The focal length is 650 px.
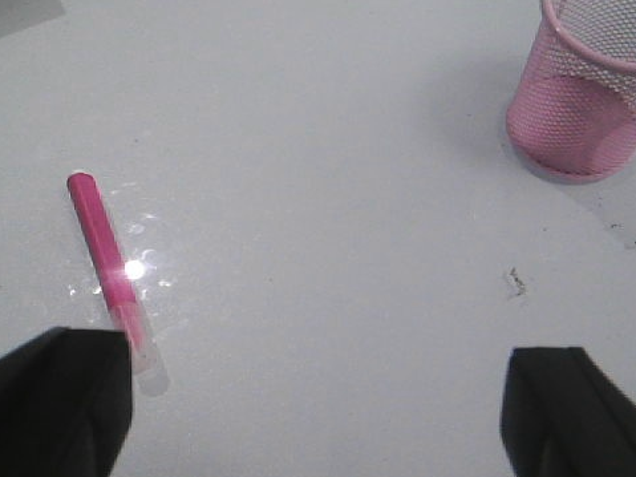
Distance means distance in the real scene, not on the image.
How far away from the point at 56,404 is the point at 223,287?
284 mm

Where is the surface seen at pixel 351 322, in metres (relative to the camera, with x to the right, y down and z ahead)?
(0.018, 0.046, 0.358)

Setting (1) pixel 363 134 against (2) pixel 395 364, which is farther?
(1) pixel 363 134

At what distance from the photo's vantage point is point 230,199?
1.316 feet

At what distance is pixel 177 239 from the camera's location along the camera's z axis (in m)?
0.388

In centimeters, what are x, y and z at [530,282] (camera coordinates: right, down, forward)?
(11.9, 2.5, 36.5)

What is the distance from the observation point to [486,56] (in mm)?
450

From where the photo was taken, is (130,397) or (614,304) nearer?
(130,397)

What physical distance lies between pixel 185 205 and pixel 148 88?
0.102 m

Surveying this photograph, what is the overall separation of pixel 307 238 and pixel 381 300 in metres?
0.059

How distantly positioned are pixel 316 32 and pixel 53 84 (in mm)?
186

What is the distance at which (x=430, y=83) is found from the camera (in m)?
0.441

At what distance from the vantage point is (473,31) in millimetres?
462

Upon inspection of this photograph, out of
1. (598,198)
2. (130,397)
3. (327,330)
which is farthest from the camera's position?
(598,198)

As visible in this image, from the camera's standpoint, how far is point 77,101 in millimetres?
445

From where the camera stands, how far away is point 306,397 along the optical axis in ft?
1.111

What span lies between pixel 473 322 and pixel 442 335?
0.019 metres

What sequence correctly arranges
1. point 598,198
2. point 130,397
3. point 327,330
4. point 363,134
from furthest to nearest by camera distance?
1. point 363,134
2. point 598,198
3. point 327,330
4. point 130,397

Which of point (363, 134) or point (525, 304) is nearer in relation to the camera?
point (525, 304)

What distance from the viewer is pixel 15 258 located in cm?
38.7

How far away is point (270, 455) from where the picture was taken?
325 millimetres

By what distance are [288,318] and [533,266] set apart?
142 mm

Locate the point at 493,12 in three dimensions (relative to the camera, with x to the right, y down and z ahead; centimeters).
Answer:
(12.7, -16.3, 47.0)
